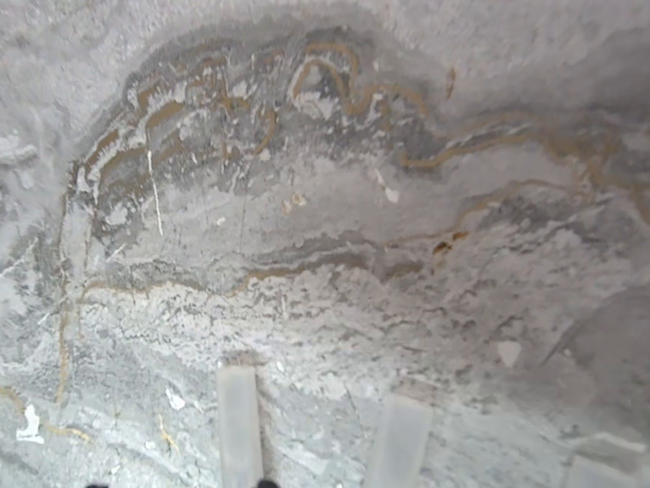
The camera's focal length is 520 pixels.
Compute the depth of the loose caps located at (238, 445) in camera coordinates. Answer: Depth: 153 millimeters.
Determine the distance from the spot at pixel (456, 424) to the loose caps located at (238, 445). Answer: My estimate is 60 millimeters.
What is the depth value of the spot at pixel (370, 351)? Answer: 157 millimeters from the camera.
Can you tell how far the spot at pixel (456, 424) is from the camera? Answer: 155 millimeters or so.
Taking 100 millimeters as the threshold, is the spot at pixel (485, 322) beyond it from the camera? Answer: yes
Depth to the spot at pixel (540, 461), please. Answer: Close to 153 millimeters.
